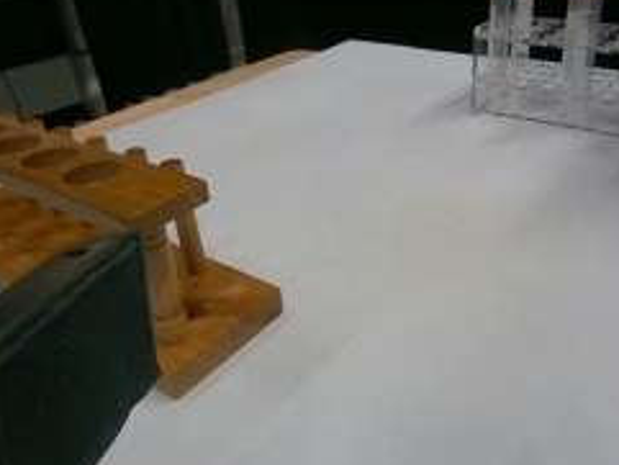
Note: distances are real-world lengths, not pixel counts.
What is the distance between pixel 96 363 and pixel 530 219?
297mm

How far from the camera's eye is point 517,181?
0.37 meters

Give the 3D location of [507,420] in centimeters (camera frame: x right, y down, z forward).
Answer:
(7.6, 7.2, 20.6)

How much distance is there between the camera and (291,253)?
32.2 cm

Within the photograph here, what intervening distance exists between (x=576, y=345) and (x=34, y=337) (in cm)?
22.7

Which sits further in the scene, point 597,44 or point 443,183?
point 597,44

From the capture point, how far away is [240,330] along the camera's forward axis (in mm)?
254

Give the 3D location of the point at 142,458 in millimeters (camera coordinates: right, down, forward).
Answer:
(-61, 84, 213)

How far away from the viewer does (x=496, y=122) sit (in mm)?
463

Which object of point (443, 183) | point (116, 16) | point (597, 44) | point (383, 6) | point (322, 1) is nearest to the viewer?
point (443, 183)

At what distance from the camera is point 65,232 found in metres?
0.33

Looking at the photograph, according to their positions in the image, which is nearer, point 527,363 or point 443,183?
point 527,363

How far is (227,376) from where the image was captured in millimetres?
245

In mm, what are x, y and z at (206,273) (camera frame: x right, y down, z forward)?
(-50, 20, 285)

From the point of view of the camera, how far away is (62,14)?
5.607ft

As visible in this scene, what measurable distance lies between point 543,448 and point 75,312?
0.18 metres

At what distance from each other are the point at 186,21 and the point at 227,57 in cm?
28.6

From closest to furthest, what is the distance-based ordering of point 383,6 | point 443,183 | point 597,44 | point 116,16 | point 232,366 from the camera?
point 232,366, point 443,183, point 597,44, point 383,6, point 116,16

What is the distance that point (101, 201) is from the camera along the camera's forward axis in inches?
8.11

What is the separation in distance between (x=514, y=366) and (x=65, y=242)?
24.3 centimetres

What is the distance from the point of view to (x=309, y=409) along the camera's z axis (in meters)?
0.22

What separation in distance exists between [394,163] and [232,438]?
0.828 ft

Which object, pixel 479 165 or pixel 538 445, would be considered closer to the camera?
pixel 538 445
